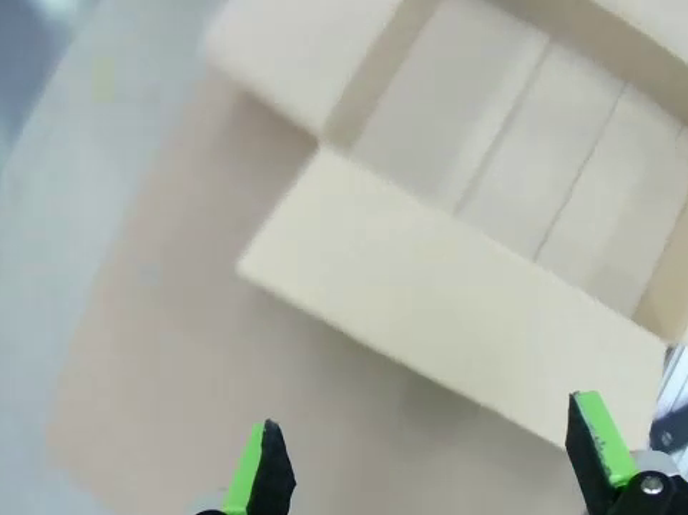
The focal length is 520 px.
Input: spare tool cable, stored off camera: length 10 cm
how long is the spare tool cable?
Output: 10 cm
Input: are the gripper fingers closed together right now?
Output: No, they're spread apart.
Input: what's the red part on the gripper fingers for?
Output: No red there, it's bright green.
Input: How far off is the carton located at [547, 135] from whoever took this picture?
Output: approx. 498 millimetres
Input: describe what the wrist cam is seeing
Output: An open, empty cardboard box with its flaps folded out fills the upper right of the view. It sits over a brownish surface with a pale grey-blue area to the left. Two black and green gripper fingers show at the bottom edge, and the image is a bit blurry.
